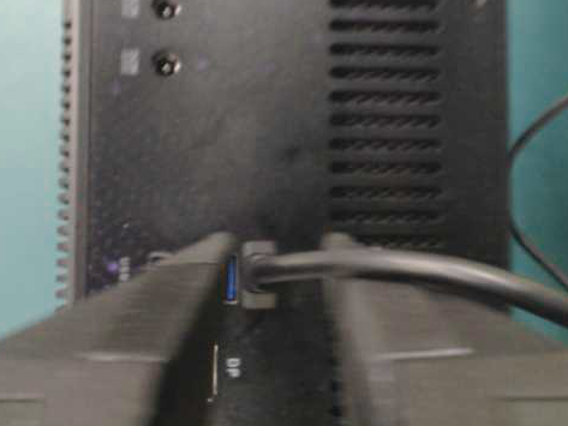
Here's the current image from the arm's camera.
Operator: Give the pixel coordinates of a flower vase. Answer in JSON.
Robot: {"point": null}
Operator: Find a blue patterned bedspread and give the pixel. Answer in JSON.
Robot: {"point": null}
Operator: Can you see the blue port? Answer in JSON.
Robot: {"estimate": true}
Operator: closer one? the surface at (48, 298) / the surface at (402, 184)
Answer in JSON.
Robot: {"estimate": "surface at (402, 184)"}
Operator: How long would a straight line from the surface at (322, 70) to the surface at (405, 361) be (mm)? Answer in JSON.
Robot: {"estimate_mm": 128}
